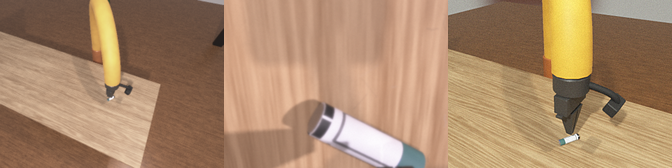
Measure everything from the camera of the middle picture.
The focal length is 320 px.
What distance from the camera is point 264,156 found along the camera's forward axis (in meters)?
0.144

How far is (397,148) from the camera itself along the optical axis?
0.434ft

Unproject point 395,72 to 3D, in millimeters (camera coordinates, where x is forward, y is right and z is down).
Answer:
(129, 24, -4)

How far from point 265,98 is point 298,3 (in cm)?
4.1

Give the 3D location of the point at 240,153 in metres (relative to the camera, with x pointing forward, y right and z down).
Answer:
(0.143, -0.043, 0.031)

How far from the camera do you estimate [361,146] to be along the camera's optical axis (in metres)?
0.127

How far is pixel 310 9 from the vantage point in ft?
0.379

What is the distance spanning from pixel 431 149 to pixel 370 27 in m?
0.065

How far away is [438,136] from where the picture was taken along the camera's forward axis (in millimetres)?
144

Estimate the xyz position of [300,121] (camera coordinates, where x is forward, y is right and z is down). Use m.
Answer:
(0.137, -0.015, 0.016)

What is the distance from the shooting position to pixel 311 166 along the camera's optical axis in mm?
148

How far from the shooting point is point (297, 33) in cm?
11.9

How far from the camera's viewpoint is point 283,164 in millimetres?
147

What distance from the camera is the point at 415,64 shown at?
0.128m
